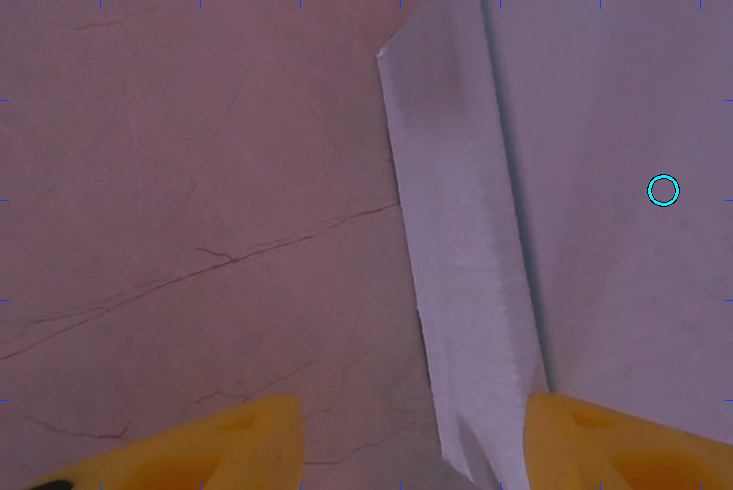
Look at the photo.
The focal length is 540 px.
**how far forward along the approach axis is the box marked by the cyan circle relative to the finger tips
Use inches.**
1.4

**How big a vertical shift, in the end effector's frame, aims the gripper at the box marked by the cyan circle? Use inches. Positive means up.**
1.1

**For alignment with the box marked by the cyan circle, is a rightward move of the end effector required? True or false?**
True

